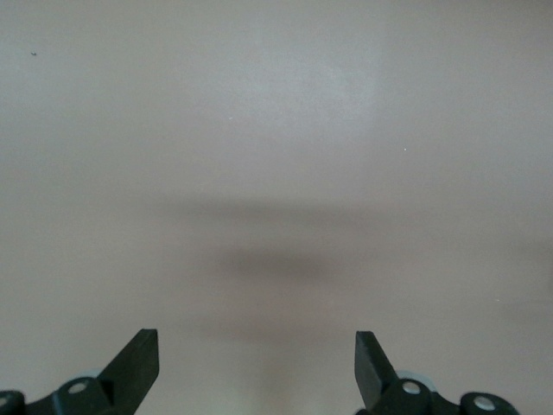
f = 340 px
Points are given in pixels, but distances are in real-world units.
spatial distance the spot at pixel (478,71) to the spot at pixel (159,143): 493 mm
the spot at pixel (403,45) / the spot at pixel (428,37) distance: 36 mm
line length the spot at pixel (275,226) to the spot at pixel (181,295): 205 mm
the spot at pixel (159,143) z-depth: 526 mm
